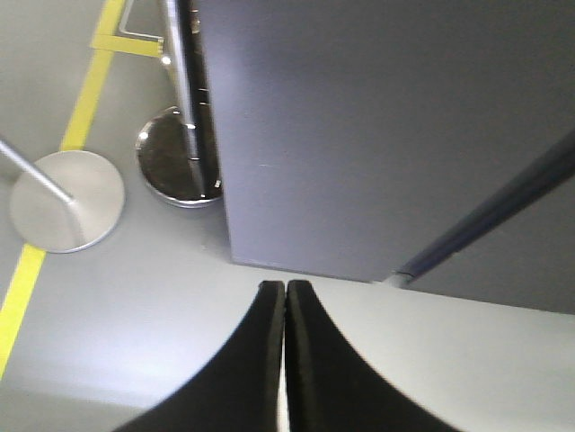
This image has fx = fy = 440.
How far is the spot at pixel (328, 178) from where the picture was taken? 62.2 cm.
Need depth of the spot at pixel (109, 395) from the camera. 100.8 cm.
Ranking the spot at pixel (476, 320) and the spot at pixel (172, 22) by distance from the camera, which comes out farther? The spot at pixel (476, 320).
